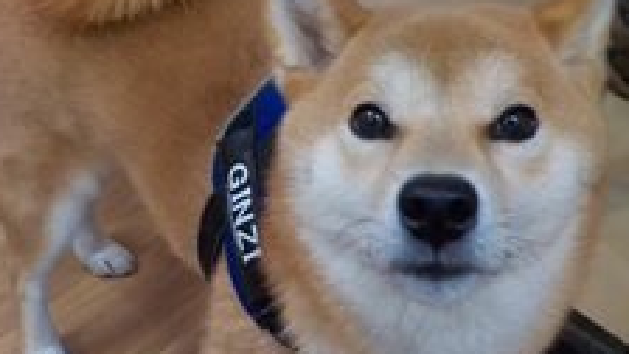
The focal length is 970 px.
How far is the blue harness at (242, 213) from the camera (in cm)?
58.6
